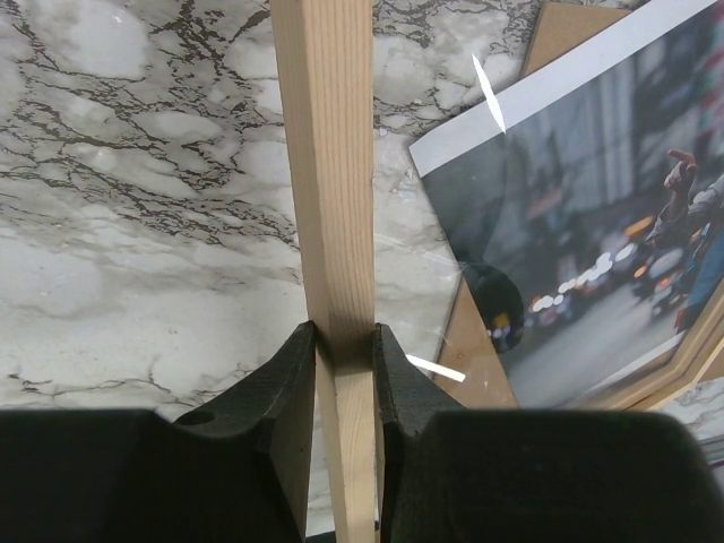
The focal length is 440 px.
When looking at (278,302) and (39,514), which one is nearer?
(39,514)

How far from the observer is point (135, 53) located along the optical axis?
0.13 metres

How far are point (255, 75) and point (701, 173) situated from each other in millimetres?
249

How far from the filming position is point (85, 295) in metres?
0.18

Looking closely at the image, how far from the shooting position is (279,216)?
0.18 m

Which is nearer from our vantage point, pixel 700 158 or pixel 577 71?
pixel 577 71

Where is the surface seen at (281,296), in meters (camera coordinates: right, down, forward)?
(-0.040, 0.010, 0.209)

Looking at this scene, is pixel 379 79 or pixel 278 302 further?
pixel 278 302

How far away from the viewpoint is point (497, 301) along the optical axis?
0.841 feet

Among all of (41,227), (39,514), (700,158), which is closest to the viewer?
(39,514)

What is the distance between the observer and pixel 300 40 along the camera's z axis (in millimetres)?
94

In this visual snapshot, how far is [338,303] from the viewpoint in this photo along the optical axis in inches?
4.98

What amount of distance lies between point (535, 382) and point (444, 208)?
0.619 ft

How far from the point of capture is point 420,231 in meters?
0.21

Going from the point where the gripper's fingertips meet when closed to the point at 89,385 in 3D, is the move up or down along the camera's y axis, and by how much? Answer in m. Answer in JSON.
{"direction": "down", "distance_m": 0.032}

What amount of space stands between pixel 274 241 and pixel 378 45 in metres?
0.09

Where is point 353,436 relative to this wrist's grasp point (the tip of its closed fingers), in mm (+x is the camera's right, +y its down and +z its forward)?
(2, 39, 10)

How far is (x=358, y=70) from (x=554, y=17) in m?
0.11

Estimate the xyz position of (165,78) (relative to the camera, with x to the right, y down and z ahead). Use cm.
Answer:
(-6.4, -6.4, 14.1)

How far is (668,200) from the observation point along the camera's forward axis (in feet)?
0.83

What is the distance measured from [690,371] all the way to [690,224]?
0.21m

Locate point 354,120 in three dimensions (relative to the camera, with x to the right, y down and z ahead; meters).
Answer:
(-0.003, -0.037, 0.106)

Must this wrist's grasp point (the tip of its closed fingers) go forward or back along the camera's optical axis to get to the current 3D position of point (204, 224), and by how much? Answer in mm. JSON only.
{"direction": "forward", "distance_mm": 26}

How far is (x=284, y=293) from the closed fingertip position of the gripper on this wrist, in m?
0.07

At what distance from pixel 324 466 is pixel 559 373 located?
186 mm

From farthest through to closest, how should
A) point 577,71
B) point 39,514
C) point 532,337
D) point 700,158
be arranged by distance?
point 532,337, point 700,158, point 577,71, point 39,514

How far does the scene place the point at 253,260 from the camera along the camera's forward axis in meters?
0.19
